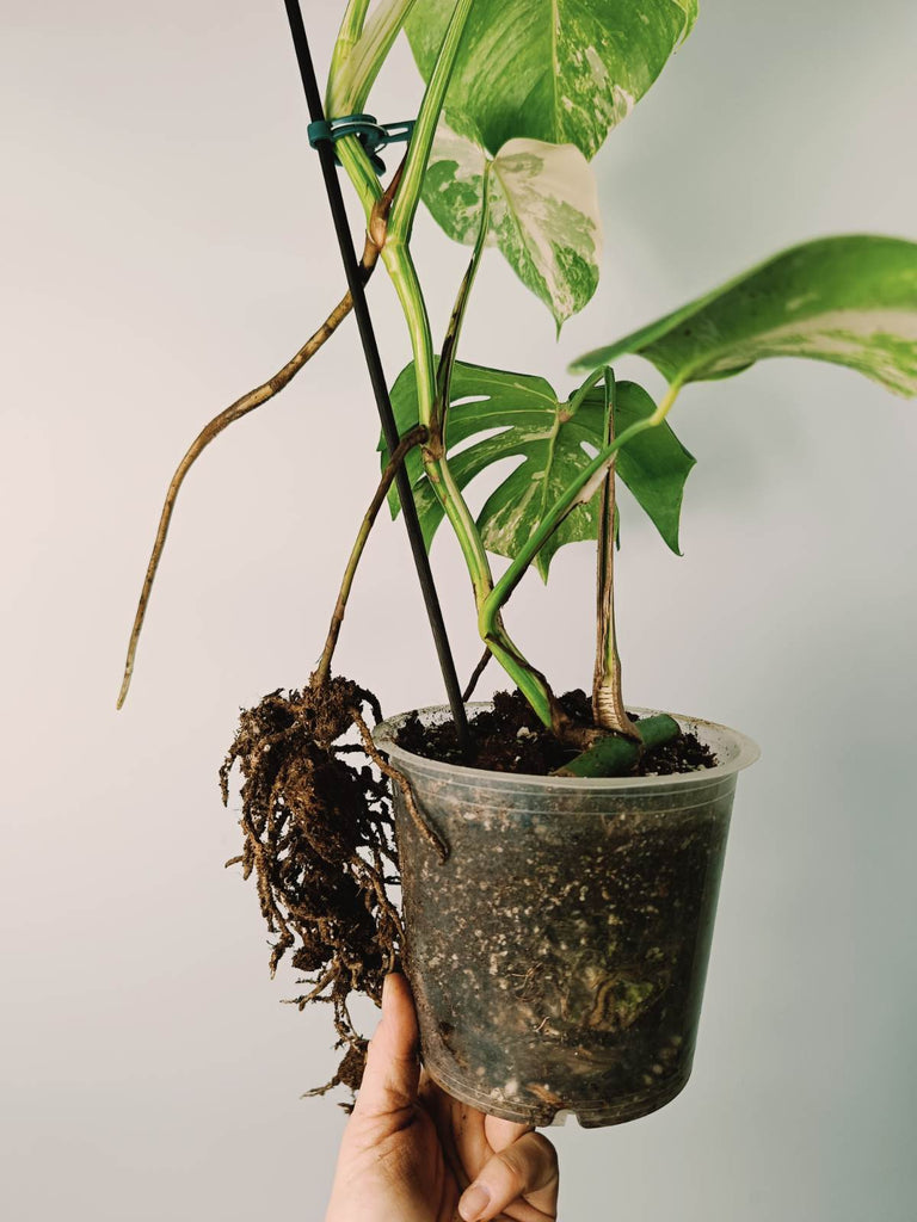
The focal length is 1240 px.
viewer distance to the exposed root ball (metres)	0.49
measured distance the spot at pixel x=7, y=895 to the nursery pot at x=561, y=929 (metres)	0.38
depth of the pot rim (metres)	0.43
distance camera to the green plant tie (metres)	0.47
